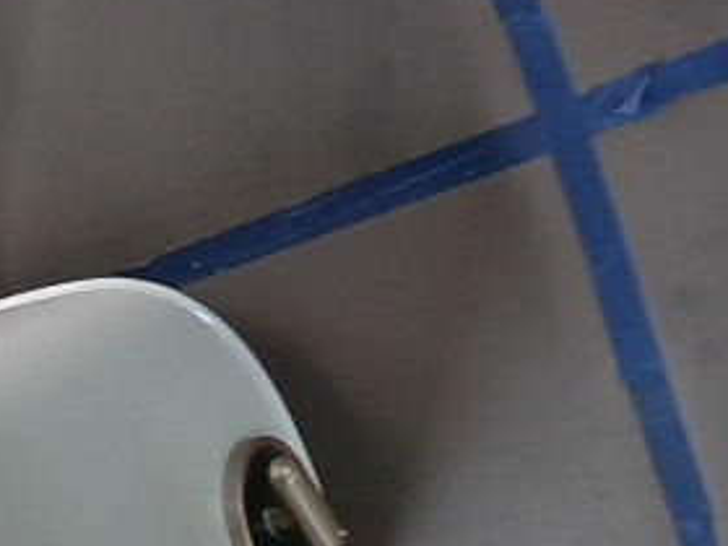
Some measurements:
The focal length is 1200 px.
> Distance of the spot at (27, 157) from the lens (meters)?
Approx. 0.330 m.
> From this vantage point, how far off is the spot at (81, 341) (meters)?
Approx. 0.275 m.
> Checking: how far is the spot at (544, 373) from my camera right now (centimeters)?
Approx. 29.6 cm.
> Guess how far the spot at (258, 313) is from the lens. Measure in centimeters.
Approx. 31.8 cm.
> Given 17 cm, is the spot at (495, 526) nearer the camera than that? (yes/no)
No.
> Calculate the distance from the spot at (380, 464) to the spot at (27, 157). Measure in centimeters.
Approx. 12.8 cm.
